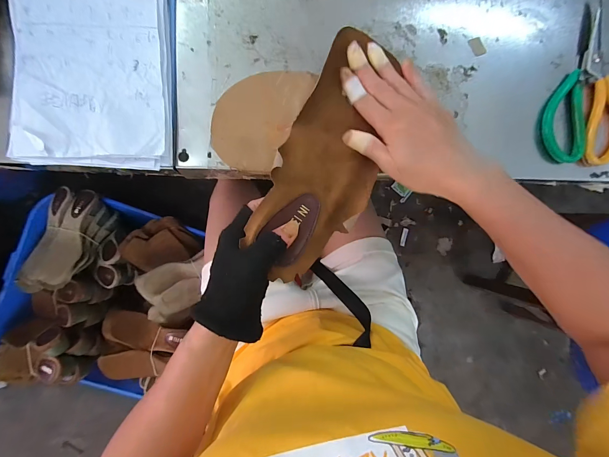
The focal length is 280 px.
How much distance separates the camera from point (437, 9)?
310mm

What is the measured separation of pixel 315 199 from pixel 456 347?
1168 mm

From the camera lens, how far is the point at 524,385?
1119 mm

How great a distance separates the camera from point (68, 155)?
26.2cm

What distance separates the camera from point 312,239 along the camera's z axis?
263mm

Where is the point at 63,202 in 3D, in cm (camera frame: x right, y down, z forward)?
(-63.4, -6.9, 73.8)

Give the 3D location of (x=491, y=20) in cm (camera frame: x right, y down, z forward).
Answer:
(21.2, -23.5, 31.7)

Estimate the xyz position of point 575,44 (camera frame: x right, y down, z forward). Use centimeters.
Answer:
(31.9, -21.6, 33.0)

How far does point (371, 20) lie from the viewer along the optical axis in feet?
0.994

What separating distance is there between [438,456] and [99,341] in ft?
2.821

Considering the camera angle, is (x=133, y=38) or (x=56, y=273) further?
(x=56, y=273)

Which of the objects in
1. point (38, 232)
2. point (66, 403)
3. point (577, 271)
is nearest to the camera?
point (577, 271)

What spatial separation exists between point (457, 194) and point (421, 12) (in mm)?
214

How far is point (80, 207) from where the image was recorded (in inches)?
28.80

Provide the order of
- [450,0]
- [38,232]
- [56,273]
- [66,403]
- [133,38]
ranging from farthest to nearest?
[66,403] → [38,232] → [56,273] → [450,0] → [133,38]

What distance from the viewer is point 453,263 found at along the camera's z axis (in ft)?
3.618

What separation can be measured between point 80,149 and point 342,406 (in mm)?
321

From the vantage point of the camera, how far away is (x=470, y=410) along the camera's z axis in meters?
1.179

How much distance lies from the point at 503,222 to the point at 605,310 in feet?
0.352

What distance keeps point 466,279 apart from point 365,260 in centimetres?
85.0

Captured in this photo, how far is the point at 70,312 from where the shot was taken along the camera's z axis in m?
0.682

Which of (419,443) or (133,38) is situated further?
(133,38)

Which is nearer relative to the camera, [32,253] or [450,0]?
[450,0]
